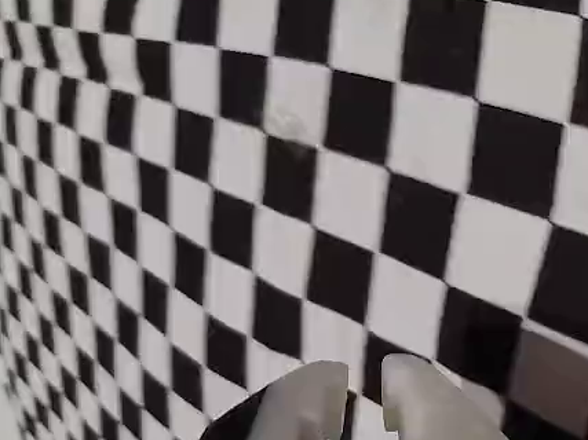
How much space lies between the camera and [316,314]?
0.621 feet

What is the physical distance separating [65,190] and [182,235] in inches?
3.22

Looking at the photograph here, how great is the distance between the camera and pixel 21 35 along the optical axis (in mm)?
290

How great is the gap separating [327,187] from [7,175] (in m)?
0.210

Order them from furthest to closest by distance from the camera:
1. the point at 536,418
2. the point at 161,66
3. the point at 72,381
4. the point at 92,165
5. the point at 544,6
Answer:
the point at 72,381 > the point at 92,165 > the point at 161,66 > the point at 536,418 > the point at 544,6

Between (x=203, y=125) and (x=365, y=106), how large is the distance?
0.061 m

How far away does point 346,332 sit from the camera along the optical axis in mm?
183

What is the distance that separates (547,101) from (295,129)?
0.225ft

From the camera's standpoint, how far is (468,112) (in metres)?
0.143

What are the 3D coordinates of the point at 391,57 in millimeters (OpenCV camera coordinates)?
(20, -34, 155)

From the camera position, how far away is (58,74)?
10.61 inches

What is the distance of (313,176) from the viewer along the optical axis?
18.0 centimetres

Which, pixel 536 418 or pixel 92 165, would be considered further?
pixel 92 165

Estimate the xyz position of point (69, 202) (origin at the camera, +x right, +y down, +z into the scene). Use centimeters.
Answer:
(-8.8, -0.7, 28.4)

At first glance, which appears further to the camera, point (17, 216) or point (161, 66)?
point (17, 216)

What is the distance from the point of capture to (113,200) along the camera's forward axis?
0.836 feet

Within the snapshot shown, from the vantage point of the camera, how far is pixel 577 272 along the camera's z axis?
0.132 meters

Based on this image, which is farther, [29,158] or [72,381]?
[72,381]

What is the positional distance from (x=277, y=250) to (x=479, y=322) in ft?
0.203

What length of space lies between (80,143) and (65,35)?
0.041m

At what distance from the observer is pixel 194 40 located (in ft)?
0.662

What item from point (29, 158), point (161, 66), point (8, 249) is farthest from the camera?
point (8, 249)

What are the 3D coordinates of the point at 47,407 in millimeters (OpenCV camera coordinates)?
(-129, 97, 365)
